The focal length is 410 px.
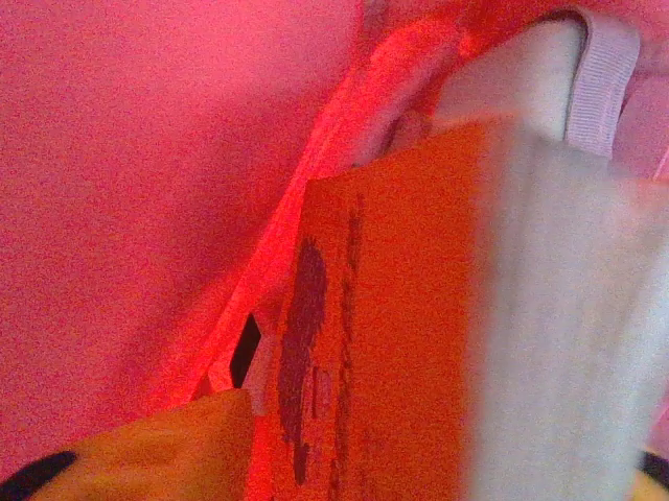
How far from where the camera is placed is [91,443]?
0.223 feet

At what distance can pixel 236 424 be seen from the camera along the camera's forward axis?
3.29 inches

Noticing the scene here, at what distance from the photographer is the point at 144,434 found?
7.1cm

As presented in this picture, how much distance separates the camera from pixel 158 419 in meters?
0.076

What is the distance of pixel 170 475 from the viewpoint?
0.192 feet

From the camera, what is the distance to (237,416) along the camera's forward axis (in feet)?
0.277

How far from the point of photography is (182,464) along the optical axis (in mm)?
61

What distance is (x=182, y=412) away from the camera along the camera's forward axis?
79mm

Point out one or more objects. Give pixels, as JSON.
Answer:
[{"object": "orange book", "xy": [397, 314]}]

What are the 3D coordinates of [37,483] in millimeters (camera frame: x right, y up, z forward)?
(-42, -33, 57)

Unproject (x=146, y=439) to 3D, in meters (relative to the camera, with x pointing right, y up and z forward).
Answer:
(-0.033, -0.033, 0.071)
